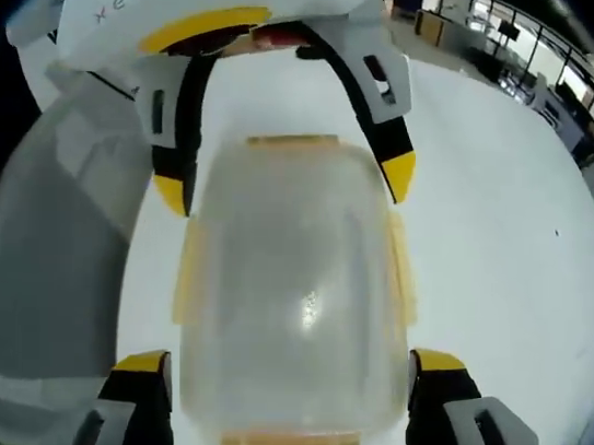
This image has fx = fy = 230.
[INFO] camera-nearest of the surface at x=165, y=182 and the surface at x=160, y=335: the surface at x=165, y=182
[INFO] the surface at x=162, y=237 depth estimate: 8.0in
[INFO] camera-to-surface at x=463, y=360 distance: 5.4in
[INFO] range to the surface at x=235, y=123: 11.2in
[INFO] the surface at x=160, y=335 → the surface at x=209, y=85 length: 16.1in
